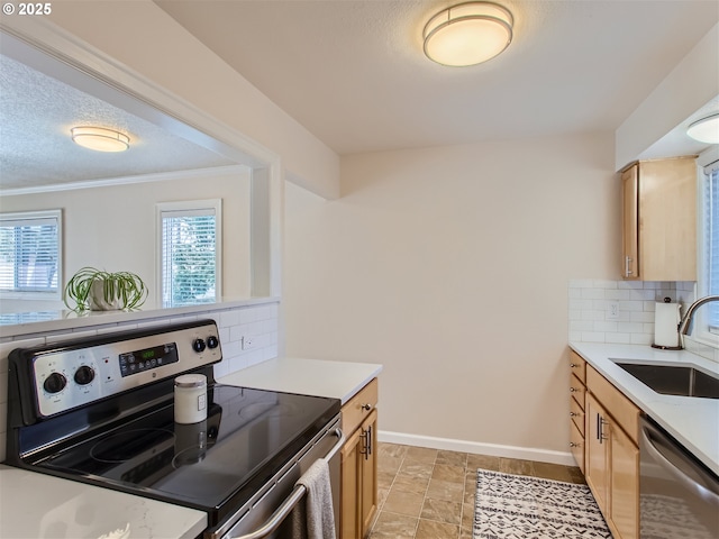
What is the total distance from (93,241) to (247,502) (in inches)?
173

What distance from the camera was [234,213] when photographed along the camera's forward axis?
374 cm

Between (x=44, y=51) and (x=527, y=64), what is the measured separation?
6.32ft

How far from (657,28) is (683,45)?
23 cm

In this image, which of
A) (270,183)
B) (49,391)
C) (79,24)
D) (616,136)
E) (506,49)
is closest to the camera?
(49,391)

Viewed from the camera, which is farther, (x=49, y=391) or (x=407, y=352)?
(x=407, y=352)

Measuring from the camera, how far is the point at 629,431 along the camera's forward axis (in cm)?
164

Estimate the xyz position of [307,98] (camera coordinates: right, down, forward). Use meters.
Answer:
(-0.31, -1.01, 2.25)

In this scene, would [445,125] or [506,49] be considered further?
[445,125]

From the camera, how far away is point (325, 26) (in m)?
1.60

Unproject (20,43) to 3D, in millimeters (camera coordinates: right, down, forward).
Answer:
(-936, -625, 1059)

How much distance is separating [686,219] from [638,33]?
49.9 inches

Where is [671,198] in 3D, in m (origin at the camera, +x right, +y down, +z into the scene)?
(1.90, -0.43, 2.34)

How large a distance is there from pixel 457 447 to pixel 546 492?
0.70 meters

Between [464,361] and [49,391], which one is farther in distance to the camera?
[464,361]

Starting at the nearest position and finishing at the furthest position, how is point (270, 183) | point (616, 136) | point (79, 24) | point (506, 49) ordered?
1. point (79, 24)
2. point (506, 49)
3. point (270, 183)
4. point (616, 136)

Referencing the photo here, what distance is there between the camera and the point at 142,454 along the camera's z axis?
39.5 inches

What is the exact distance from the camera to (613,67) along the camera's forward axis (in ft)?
6.18

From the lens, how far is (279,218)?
235 centimetres

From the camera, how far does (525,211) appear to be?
2869mm

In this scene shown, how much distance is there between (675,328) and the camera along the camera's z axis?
2.42 metres

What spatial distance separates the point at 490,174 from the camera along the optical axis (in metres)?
2.94

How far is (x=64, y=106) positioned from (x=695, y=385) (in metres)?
3.99
